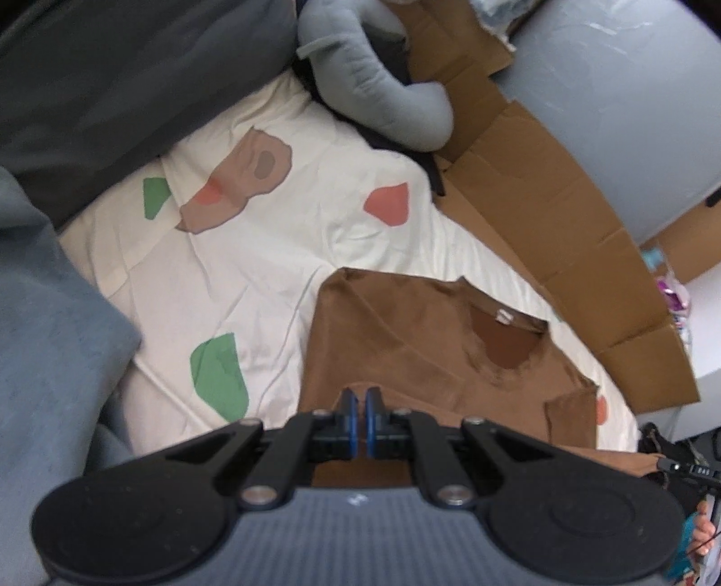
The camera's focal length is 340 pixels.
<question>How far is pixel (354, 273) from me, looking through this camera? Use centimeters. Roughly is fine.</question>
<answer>Estimated at 35 centimeters.</answer>
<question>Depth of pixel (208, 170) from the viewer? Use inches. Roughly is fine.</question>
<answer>It's about 13 inches away.</answer>
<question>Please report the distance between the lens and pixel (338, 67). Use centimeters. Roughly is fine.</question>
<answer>It's about 31 centimeters away.</answer>
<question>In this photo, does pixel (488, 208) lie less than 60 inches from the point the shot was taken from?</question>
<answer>Yes</answer>
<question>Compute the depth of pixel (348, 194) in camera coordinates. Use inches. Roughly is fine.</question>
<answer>Depth: 14 inches.</answer>
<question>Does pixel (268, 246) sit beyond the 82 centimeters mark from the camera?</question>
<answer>No</answer>
